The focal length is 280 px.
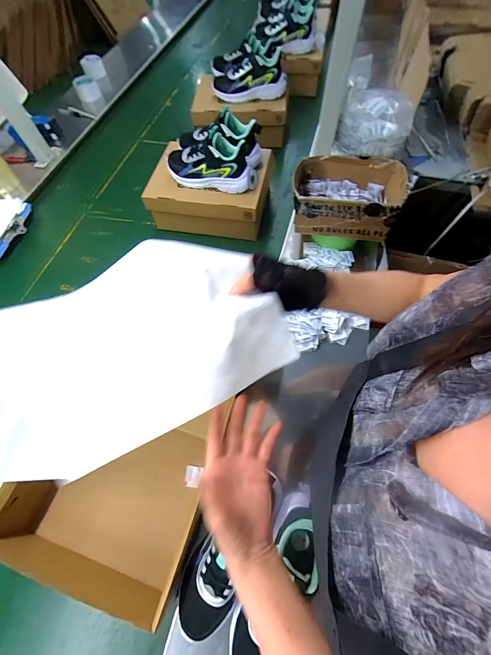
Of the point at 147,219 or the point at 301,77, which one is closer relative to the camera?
the point at 147,219

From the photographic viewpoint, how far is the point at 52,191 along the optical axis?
3.077ft

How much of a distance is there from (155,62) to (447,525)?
1.588m

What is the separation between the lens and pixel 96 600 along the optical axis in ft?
1.228

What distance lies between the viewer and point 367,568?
200mm

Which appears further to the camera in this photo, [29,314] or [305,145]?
[305,145]

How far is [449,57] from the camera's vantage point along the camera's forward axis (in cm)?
105.4

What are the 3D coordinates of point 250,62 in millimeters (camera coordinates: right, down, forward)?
(16, -818, 863)

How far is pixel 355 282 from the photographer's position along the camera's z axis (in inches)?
14.46

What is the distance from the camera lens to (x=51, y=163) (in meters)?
0.964

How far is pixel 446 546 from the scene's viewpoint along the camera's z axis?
12.2cm

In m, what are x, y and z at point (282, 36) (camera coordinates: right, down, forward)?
(0.144, -1.140, 1.096)

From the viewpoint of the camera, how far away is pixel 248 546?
26.8 centimetres

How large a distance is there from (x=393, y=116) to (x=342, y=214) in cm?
20.6

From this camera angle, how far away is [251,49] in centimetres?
92.9

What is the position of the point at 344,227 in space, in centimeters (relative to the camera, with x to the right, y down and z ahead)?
(23.2, -23.4, 65.4)

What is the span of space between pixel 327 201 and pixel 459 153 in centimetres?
66.9

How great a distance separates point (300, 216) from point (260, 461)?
0.537 metres

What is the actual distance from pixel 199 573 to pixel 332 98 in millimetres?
1116

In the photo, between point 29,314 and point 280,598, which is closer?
point 280,598

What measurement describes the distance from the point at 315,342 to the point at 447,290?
333 millimetres

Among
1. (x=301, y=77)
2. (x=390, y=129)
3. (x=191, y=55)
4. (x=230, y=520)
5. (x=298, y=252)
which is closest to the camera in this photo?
(x=230, y=520)

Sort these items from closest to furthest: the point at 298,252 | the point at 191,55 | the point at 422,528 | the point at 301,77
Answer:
1. the point at 422,528
2. the point at 298,252
3. the point at 301,77
4. the point at 191,55
